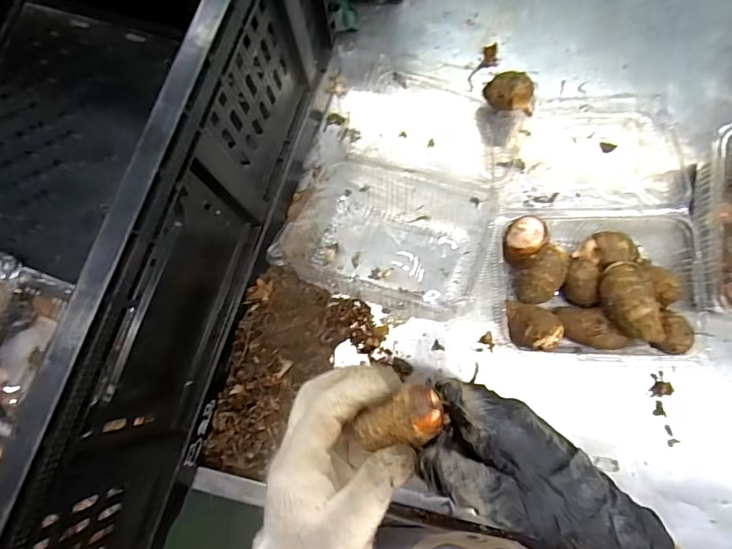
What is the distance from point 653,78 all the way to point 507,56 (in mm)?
150

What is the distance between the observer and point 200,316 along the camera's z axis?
1.214ft

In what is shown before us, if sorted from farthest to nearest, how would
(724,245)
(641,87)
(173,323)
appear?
(641,87) > (724,245) > (173,323)

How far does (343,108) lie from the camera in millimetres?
482

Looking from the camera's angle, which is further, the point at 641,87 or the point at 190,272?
the point at 641,87

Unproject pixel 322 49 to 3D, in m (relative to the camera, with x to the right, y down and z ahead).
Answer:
(-0.041, -0.211, 0.431)

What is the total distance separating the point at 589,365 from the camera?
0.434m

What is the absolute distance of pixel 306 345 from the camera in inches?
16.72

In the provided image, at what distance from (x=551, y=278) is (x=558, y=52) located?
0.251 m

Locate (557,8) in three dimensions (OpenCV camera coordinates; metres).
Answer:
(0.205, -0.284, 0.490)

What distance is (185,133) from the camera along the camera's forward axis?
0.251 m

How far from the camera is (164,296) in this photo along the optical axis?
30.2 centimetres

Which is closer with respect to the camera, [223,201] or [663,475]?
[223,201]

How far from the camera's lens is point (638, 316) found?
37.0 centimetres

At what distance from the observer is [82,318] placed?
0.726 feet

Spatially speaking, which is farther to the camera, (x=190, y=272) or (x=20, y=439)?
(x=190, y=272)

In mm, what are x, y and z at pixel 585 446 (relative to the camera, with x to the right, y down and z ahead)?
(203, 160, 425)

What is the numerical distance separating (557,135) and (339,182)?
231 mm

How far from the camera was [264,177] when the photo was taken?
406mm

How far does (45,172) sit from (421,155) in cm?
39.7

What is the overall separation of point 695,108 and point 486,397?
416 mm

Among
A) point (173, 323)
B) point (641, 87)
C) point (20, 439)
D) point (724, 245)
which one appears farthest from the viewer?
point (641, 87)

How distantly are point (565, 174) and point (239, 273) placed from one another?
1.101ft
